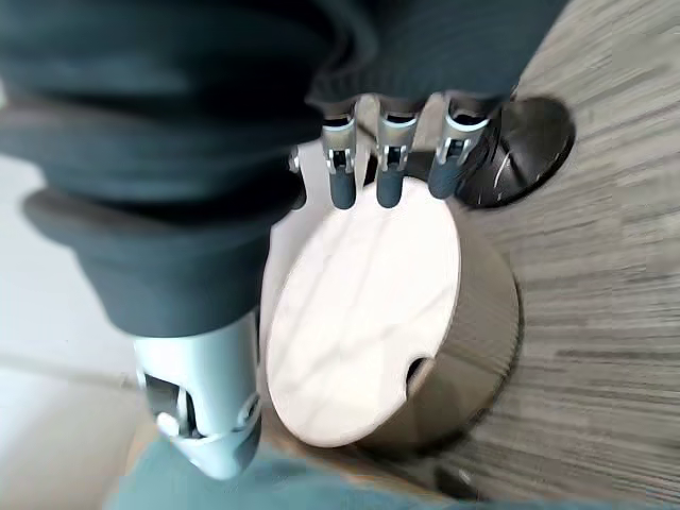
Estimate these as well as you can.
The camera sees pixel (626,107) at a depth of 76 centimeters.
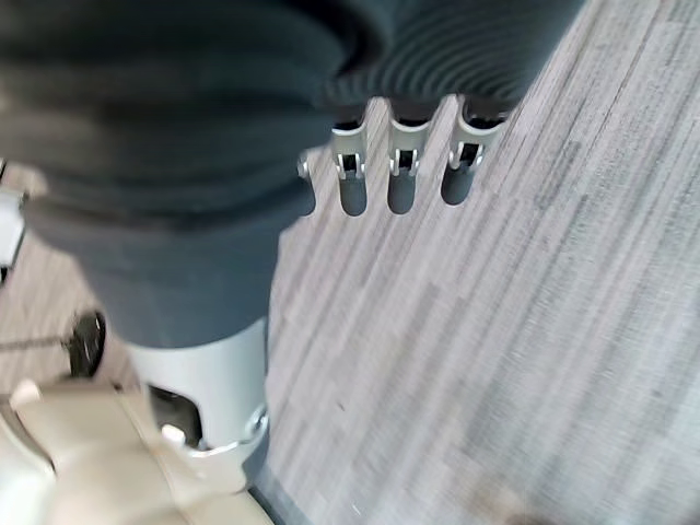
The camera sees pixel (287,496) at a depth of 79 centimeters.
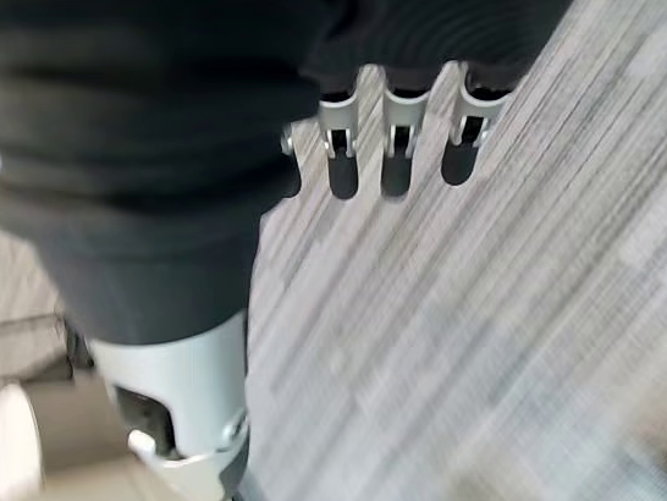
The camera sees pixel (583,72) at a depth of 58 centimeters.
